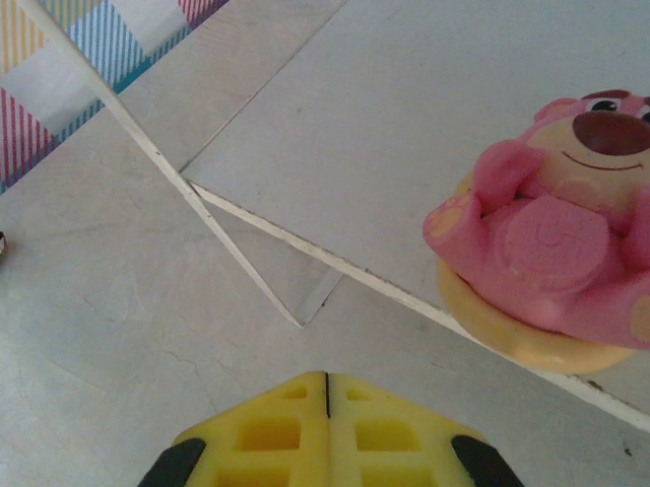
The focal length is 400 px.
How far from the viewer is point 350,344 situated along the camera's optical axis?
0.900 feet

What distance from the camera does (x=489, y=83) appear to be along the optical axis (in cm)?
14.3

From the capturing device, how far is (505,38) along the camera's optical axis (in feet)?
0.50

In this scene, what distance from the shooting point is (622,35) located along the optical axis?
5.50 inches

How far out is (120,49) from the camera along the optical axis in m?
0.55

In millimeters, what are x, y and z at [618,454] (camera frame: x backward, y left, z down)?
(-208, -156, 110)

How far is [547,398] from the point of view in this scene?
0.23m

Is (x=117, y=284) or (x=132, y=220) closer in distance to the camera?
(x=117, y=284)

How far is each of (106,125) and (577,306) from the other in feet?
1.79

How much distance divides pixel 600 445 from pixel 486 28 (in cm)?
21.8

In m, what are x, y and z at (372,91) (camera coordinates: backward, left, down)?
(-0.157, -0.020, -0.060)

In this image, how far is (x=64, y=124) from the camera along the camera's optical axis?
536 millimetres

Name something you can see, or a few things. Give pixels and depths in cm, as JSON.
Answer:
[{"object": "pink cupcake-like toy", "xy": [548, 254], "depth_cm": 7.4}]

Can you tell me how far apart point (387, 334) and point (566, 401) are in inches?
4.29

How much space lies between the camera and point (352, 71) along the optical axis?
166 mm

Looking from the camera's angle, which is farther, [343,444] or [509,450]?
[509,450]

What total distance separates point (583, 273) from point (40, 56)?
2.015 ft

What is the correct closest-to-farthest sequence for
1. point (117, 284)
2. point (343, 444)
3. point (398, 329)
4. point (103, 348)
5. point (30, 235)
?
point (343, 444) → point (398, 329) → point (103, 348) → point (117, 284) → point (30, 235)
